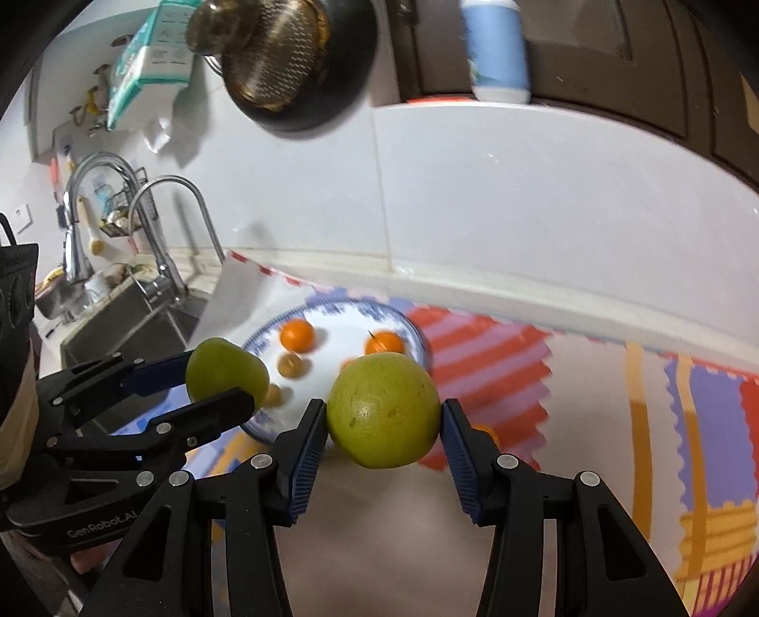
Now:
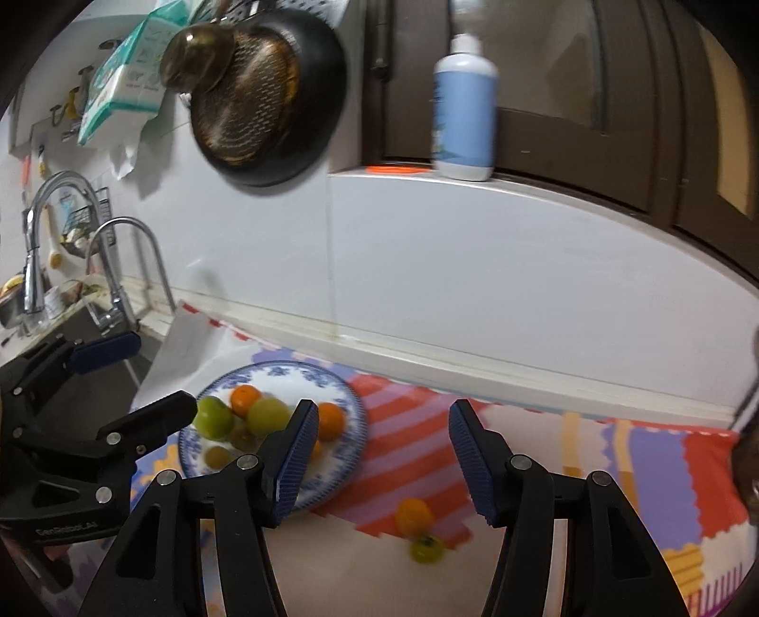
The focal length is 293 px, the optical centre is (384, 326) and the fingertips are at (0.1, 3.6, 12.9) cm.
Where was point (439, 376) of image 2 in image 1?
[499, 304]
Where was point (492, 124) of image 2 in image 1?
[522, 51]
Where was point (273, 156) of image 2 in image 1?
[313, 97]
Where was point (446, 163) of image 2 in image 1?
[484, 90]
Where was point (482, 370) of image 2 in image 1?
[542, 297]
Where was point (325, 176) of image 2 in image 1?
[368, 110]
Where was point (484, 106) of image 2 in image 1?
[512, 36]
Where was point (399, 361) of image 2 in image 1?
[456, 290]
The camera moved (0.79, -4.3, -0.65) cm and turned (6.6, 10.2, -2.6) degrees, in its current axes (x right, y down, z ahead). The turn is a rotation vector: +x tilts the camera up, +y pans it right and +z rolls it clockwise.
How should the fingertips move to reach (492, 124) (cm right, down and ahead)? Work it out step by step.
Same point in image 1: (522, 51)
Lens distortion: too large to triangulate
Depth by eye ≈ 21.4 cm
Right of the camera ≈ 10.2 cm
Down from the camera ≈ -19.0 cm
From the fingertips = (right, down, depth) − fingertips = (10.2, -19.0, 21.4) − (0.1, 3.6, 12.9) = (10.1, -22.6, 8.5) cm
If I closed now, would that point be between the fingertips? no
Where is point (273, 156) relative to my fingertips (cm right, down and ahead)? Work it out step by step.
Same point in image 1: (313, 97)
Lens distortion: too large to triangulate
Depth by eye ≈ 24.4 cm
Right of the camera ≈ -11.2 cm
Down from the camera ≈ -17.1 cm
From the fingertips = (right, down, depth) − fingertips = (-11.2, -17.1, 24.4) − (0.1, 3.6, 12.9) = (-11.3, -20.7, 11.5) cm
If I closed now, would that point be between the fingertips? no
